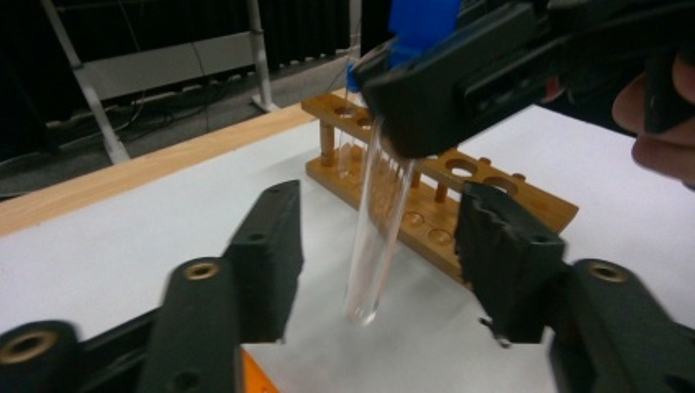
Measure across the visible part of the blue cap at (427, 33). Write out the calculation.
Actual span ≈ 1.4 cm
Edges: (394, 33), (449, 33)
Span in pixels = 449 - 394 = 55 px
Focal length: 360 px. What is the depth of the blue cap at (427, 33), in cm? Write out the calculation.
Depth = focal length · actual span / span in pixels = 360 · 1.4 / 55 = 9.2 cm
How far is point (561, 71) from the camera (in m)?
0.08
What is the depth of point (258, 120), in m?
0.54
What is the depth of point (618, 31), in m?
0.08
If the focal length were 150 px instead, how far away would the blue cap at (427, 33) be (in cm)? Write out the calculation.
Depth = focal length · actual span / span in pixels = 150 · 1.4 / 55 = 3.8 cm
